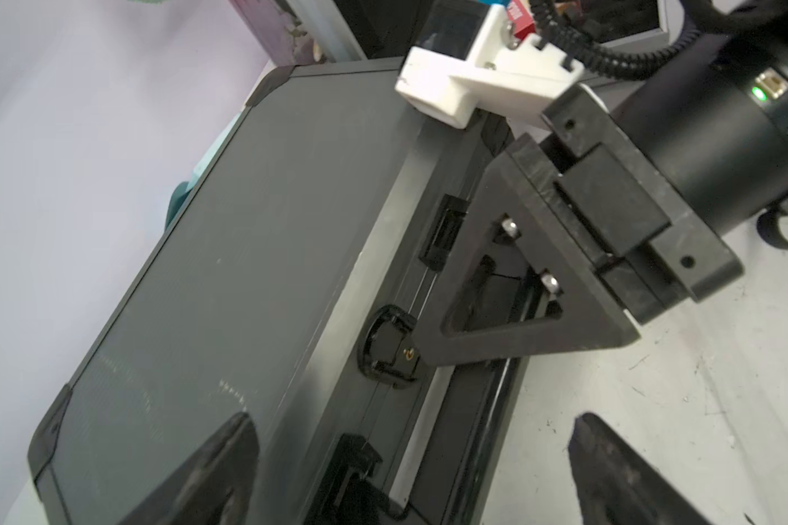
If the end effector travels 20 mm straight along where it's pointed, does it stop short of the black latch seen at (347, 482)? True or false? true
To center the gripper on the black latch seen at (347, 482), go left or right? left
